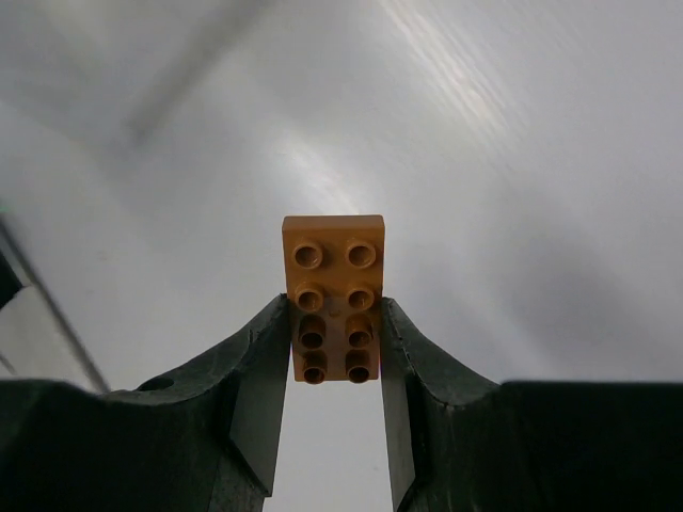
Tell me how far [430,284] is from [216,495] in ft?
0.69

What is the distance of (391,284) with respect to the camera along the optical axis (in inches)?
10.90

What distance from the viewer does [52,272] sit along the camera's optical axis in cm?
39.2

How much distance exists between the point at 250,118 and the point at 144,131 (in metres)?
0.10

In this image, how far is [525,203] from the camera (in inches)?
9.46

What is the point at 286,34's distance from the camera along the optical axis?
27.3 cm

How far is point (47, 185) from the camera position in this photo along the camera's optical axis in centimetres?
37.5

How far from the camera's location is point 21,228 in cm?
39.8

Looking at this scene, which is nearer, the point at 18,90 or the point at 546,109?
the point at 546,109

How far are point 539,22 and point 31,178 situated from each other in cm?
42.9

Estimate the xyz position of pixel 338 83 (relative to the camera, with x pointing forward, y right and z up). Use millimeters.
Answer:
(266, -7, 108)

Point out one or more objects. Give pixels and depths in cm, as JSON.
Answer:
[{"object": "orange brick", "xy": [333, 280], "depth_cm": 13.5}]

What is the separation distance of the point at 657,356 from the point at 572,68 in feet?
0.54

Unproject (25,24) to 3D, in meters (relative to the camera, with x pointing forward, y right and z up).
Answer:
(0.347, -0.271, 0.192)

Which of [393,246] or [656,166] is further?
[393,246]

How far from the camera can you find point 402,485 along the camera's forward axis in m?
0.08

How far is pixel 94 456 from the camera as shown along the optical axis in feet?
0.14

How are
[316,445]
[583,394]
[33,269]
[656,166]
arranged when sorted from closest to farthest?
[583,394] → [656,166] → [316,445] → [33,269]
